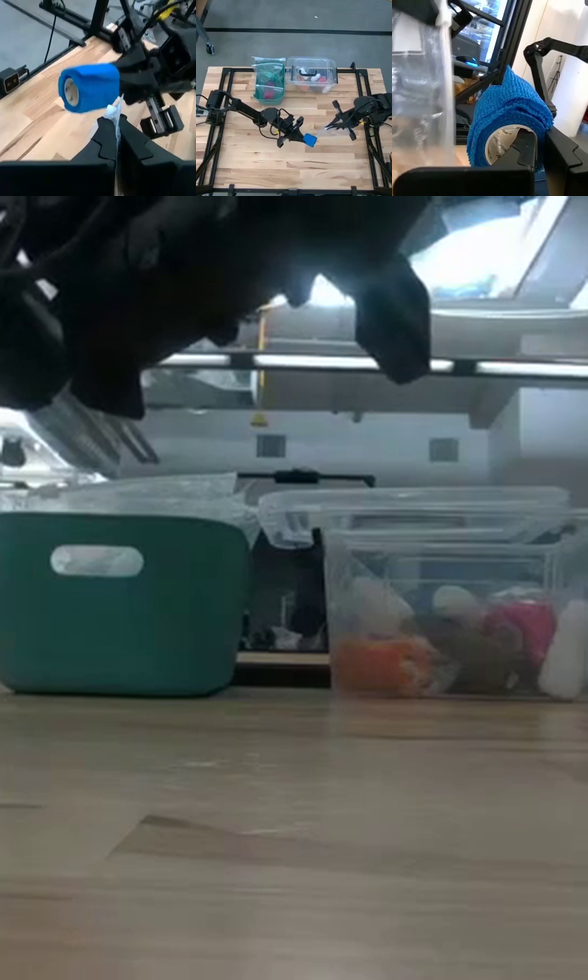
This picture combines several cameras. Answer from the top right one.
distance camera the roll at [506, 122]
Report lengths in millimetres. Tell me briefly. The roll at [506, 122] sits about 97 millimeters away.
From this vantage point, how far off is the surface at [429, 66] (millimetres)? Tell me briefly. 155 millimeters, roughly.
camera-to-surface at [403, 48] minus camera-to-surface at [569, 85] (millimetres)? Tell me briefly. -2746 millimeters.
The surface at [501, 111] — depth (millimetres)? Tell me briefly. 98 millimeters, roughly.
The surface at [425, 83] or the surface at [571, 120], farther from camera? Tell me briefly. The surface at [571, 120], by depth.
